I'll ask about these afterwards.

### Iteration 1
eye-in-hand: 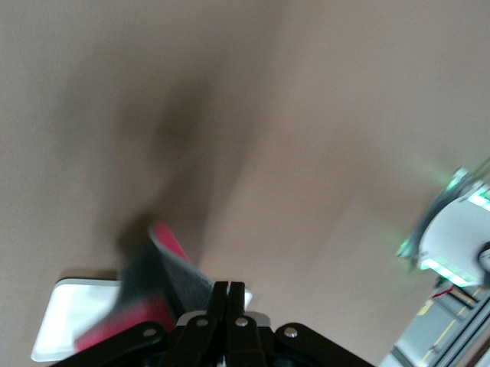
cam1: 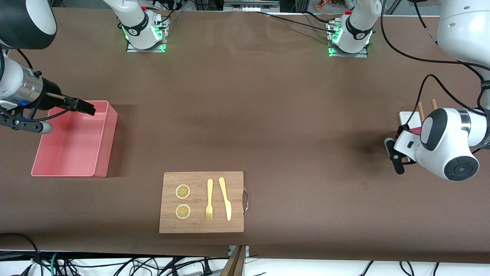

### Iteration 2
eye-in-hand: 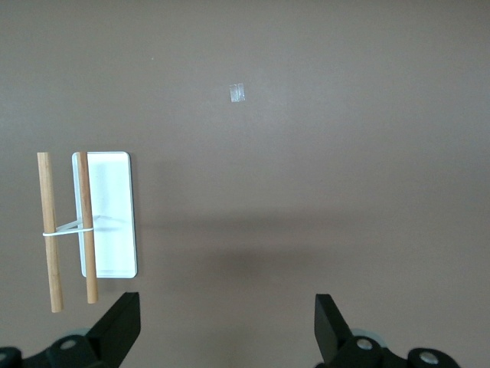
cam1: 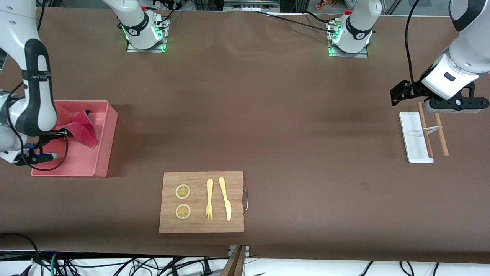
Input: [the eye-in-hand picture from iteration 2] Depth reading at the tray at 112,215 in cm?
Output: About 55.5 centimeters.
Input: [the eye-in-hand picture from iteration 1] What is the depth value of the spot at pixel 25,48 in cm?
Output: 20.9 centimeters, roughly.
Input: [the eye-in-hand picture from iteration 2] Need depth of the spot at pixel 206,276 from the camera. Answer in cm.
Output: I'd estimate 56.3 centimeters.
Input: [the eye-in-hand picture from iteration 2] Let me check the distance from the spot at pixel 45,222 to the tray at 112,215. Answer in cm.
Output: About 13.6 centimeters.
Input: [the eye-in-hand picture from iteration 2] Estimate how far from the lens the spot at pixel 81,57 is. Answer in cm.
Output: About 53.3 centimeters.
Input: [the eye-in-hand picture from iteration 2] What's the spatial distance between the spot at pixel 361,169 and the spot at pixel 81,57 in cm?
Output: Just about 54.6 centimeters.
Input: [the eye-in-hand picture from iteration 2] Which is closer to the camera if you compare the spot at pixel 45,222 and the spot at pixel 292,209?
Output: The spot at pixel 45,222, I think.
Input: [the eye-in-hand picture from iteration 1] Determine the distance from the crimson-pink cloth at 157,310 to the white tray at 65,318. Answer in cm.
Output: It's about 18.7 centimeters.
